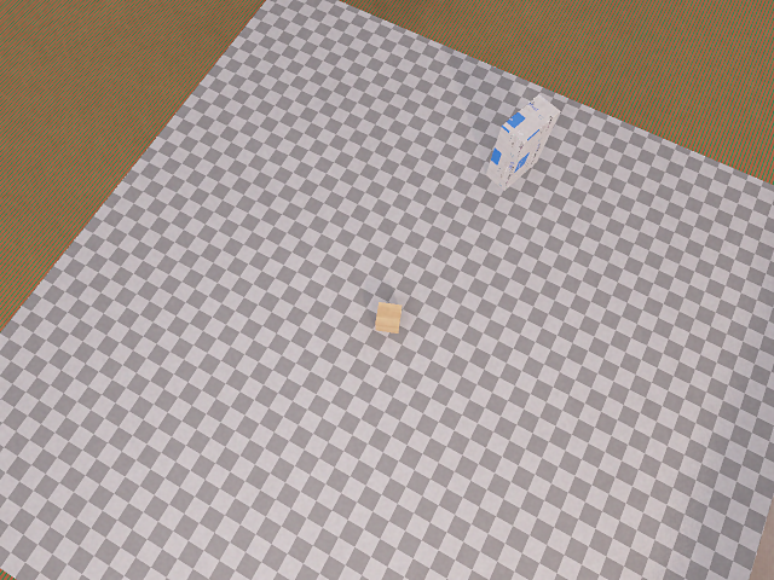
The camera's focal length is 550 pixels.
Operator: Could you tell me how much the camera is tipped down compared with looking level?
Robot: 71 degrees.
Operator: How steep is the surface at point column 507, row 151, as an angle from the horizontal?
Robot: 90 degrees.
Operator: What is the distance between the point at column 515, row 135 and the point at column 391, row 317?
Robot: 23 cm.
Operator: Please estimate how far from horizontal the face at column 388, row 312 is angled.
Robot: 0 degrees.
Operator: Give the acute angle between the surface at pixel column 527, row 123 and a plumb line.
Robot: 90 degrees.
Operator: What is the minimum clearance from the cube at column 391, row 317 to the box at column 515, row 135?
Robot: 20 cm.
